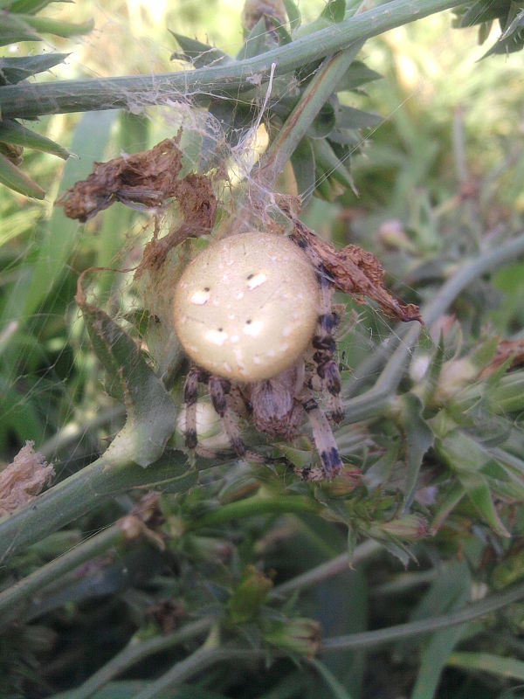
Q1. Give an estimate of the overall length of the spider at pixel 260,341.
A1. About 0.022 m

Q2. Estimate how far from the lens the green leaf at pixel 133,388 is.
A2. About 0.088 m

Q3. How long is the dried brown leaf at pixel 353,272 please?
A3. About 0.015 m

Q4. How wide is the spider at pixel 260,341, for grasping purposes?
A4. About 0.013 m

